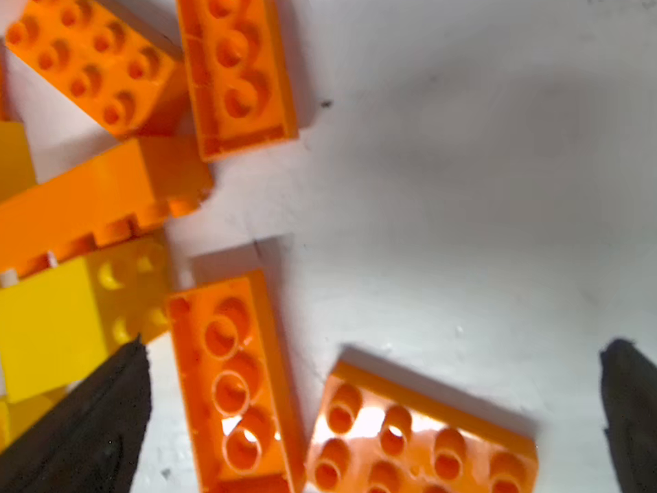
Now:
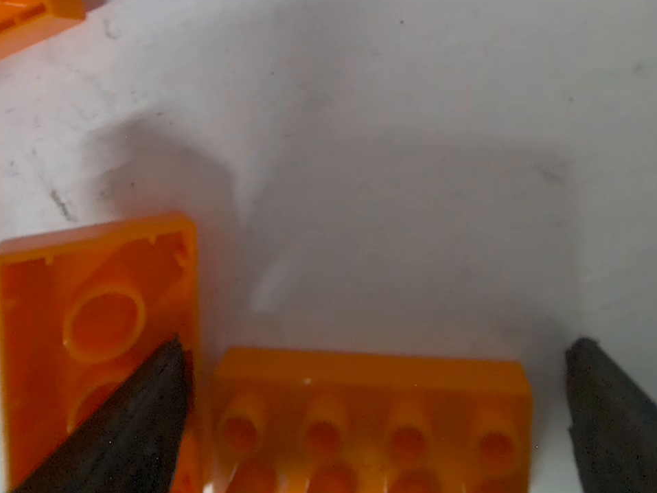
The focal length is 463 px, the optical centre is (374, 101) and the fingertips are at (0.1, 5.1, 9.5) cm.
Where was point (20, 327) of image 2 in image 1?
[214, 322]
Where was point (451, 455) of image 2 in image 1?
[474, 485]
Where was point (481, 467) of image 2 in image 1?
out of view
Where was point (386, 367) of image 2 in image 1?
[441, 409]
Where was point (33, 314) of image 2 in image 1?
[225, 314]
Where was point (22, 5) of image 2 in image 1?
[266, 124]
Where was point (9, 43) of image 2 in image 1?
[253, 146]
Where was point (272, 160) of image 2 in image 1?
[395, 242]
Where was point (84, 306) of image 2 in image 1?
[255, 316]
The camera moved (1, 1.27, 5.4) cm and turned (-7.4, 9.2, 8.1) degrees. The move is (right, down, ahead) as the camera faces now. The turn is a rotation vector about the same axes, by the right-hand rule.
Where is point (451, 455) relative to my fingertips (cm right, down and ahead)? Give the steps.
Same point in image 1: (474, 485)
Lens distortion: small, but non-square pixels can throw off triangulation
Depth by eye ≈ 9.1 cm
Right of the camera ≈ 1.5 cm
Down from the camera ≈ 6.5 cm
From the fingertips = (right, down, depth) - fingertips = (1.5, 6.5, 9.1) - (0.1, 5.1, 9.5) = (1.4, 1.4, -0.4) cm
If I closed now, would that point be between the fingertips? maybe
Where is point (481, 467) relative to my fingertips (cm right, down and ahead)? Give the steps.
Same point in image 1: out of view, so can't triangulate
Depth by eye ≈ 8.8 cm
Right of the camera ≈ 2.0 cm
Down from the camera ≈ 6.5 cm
From the fingertips = (right, down, depth) - fingertips = (2.0, 6.5, 8.8) - (0.1, 5.1, 9.5) = (1.9, 1.4, -0.7) cm
If I closed now, would that point be between the fingertips? yes
